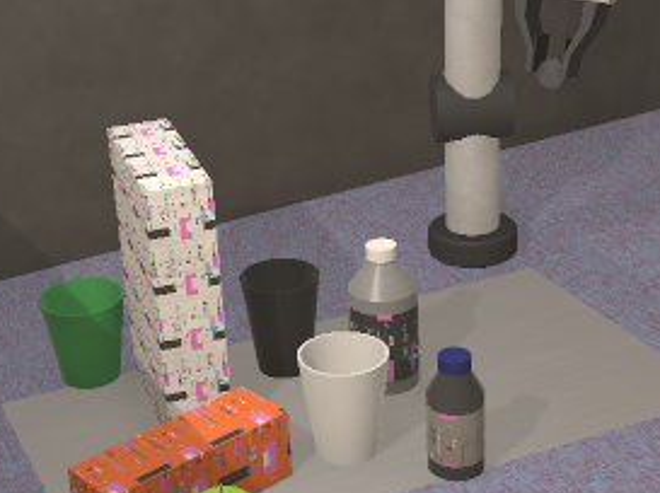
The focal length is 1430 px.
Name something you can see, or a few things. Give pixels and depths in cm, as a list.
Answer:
- bottle [388,312]: 143.0 cm
- cup [281,312]: 146.4 cm

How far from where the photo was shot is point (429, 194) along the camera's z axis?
1.938 m

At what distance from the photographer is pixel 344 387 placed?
1.307m

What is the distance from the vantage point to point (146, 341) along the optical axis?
1.427 meters

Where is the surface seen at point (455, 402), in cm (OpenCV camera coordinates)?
(11.0, 13.8, 129.2)

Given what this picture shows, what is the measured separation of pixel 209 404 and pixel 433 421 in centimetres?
20.5

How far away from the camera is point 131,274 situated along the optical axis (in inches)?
56.83

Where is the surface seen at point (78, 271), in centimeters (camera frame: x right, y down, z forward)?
(-31.3, 3.2, 176.8)

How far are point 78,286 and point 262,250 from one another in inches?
13.04

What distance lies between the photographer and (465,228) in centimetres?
172.7

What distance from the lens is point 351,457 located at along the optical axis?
1.351 meters

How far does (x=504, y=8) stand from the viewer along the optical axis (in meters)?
1.993

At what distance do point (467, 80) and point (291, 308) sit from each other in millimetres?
363

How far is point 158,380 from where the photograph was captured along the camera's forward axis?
4.569 feet
